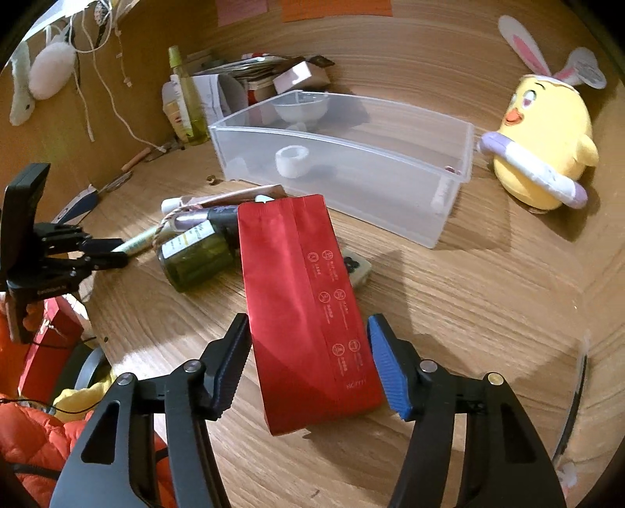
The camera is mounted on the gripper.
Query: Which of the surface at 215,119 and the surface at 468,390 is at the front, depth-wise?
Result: The surface at 468,390
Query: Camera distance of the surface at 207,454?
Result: 4.3 centimetres
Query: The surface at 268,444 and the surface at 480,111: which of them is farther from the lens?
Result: The surface at 480,111
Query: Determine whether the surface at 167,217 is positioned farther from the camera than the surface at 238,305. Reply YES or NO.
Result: YES
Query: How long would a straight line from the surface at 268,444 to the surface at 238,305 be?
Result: 9.9 centimetres
